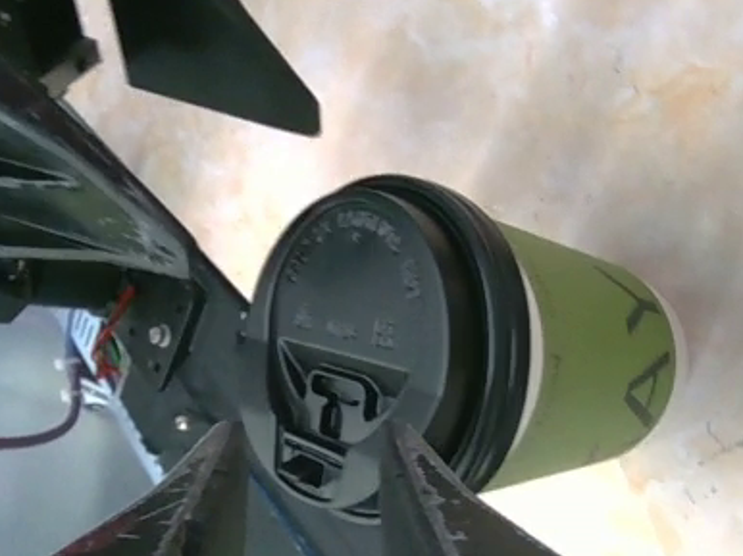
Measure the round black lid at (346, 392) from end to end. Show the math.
Actual size ≈ 7.5 cm
Opposite edges: (304, 497), (421, 206)
Size in the image = √((421 − 304)² + (497 − 206)²) = 314 px
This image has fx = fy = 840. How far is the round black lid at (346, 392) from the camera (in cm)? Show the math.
Distance = focal length × actual size ÷ size in the image = 840 × 7.5 ÷ 314 = 20.1 cm
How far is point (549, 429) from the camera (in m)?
0.197
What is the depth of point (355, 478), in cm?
19.0
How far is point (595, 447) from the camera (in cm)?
22.8
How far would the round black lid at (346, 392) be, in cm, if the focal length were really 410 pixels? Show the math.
Distance = focal length × actual size ÷ size in the image = 410 × 7.5 ÷ 314 = 9.8 cm
